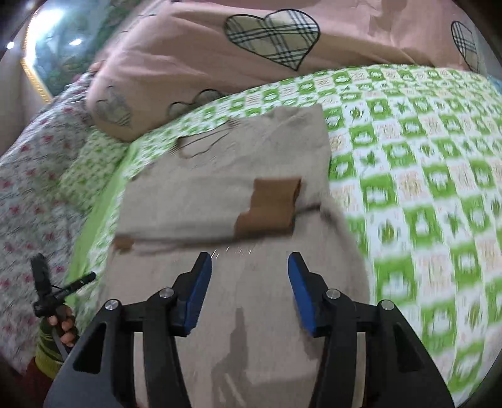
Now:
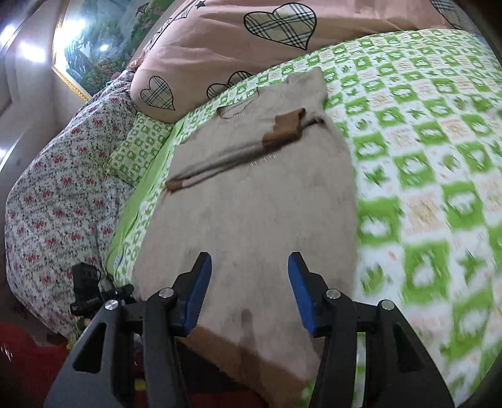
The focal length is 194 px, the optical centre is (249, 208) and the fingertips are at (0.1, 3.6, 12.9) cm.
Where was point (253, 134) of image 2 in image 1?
[222, 205]
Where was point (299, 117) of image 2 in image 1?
[291, 196]
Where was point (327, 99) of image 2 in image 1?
[331, 161]
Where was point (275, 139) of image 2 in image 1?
[254, 228]
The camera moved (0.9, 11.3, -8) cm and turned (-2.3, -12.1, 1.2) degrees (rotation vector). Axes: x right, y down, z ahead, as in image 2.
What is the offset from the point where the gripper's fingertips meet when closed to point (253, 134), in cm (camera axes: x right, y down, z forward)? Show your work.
Same point in image 1: (222, 205)
Lens distortion: small
Corrected for the turn = (222, 205) rotated by (2.3, 12.1, -1.2) degrees = (263, 197)
Disparity in y = 197 - 134 = 63 px
Pixels from centre = 197 - 208 = -11 px
Depth = (focal length × move down - pixels from centre × move ahead) / disparity = (194 × 11.3 - (-11) × (-8)) / 63 = (2192.2 - 88) / 63 = 2104.2 / 63 = 33.4 cm
Right of the camera ≈ 0.8 cm
Down from the camera ≈ -13.4 cm
From the fingertips = (right, down, depth) - fingertips = (0.8, -13.4, 33.4) - (0.1, 3.6, 12.9) = (0.7, -17.0, 20.5) cm
Would closing now pinch that exact spot? no
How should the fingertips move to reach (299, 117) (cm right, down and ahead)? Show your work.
Same point in image 1: (291, 196)
Lens distortion: too large to triangulate
Depth by eye ≈ 25.8 cm
Right of the camera ≈ 7.4 cm
Down from the camera ≈ -13.5 cm
From the fingertips = (right, down, depth) - fingertips = (7.4, -13.5, 25.8) - (0.1, 3.6, 12.9) = (7.3, -17.1, 12.9) cm
Would closing now pinch that exact spot? no
